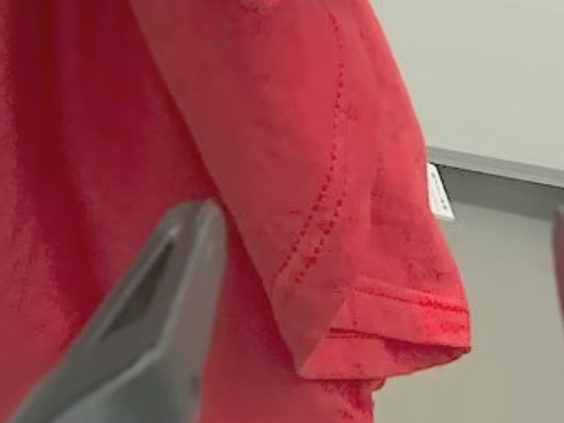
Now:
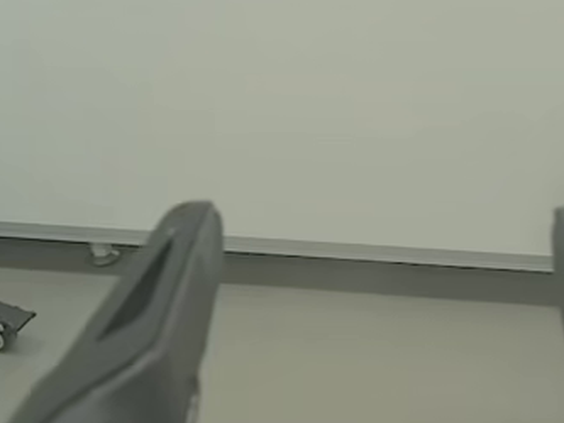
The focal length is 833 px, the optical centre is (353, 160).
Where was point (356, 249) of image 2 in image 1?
[535, 173]
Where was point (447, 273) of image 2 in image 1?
out of view
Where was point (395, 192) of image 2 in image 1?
out of view
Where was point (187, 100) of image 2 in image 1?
out of view
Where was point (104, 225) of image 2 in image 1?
hidden
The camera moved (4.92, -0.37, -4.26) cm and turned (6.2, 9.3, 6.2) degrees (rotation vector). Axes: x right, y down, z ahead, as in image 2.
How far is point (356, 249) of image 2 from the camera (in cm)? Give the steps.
In image 1: (535, 173)
Lens distortion: small
Corrected for the turn = (535, 173) rotated by (-6.2, -9.3, -6.2) degrees = (403, 250)
Disparity in x = 403 - 356 = 47 px
Pixels from centre = 403 - 353 = 50 px
Depth = (focal length × move right - pixels from centre × move ahead) / disparity = (833 × 4.92 - 50 × (-4.26)) / 47 = (4098.36 - (-213)) / 47 = 4311.36 / 47 = 91.7 cm
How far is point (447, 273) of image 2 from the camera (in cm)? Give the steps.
In image 1: out of view, so can't triangulate
Estimated depth ≈ 99.9 cm
